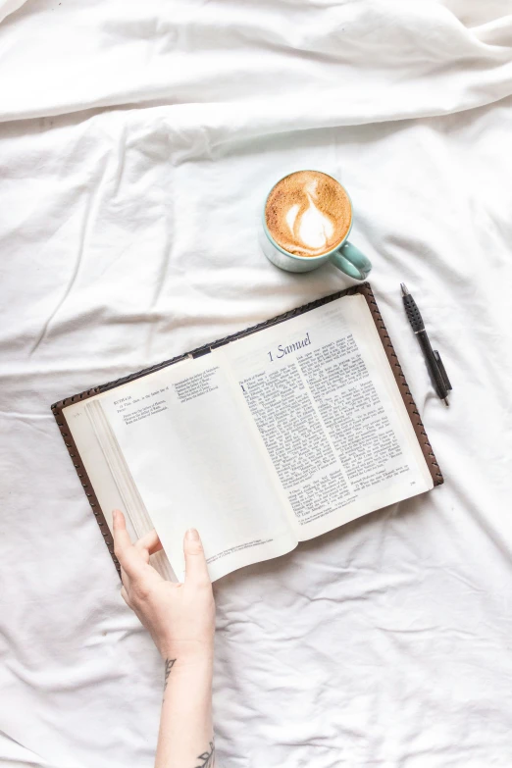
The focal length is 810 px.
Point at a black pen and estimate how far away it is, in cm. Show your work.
Location: (427, 347)
Opposite edges: (400, 282), (448, 404)
Apparent size = sqrt((448 - 400)**2 + (404 - 282)**2) = 131 px
Physical size ~ 14.1 cm
Distance from the camera = focal length * physical size / apparent size = 810 * 14.1 / 131 = 87.2 cm
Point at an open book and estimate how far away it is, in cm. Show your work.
Location: (255, 436)
Opposite edges: (81, 481), (411, 398)
Apparent size = sqrt((411 - 81)**2 + (481 - 398)**2) = 340 px
Physical size ~ 36.1 cm
Distance from the camera = focal length * physical size / apparent size = 810 * 36.1 / 340 = 86.0 cm
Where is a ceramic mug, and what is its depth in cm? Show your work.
Location: (310, 263)
Opposite edges: (260, 239), (371, 262)
Apparent size = sqrt((371 - 260)**2 + (262 - 239)**2) = 113 px
Physical size ~ 11.5 cm
Distance from the camera = focal length * physical size / apparent size = 810 * 11.5 / 113 = 82.4 cm
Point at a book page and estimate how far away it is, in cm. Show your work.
Location: (329, 415)
Opposite edges: (293, 319), (366, 511)
Apparent size = sqrt((366 - 293)**2 + (511 - 319)**2) = 205 px
Physical size ~ 22.0 cm
Distance from the camera = focal length * physical size / apparent size = 810 * 22.0 / 205 = 86.9 cm
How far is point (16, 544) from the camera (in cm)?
87.1
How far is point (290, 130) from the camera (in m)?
0.870
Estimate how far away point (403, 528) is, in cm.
88.6
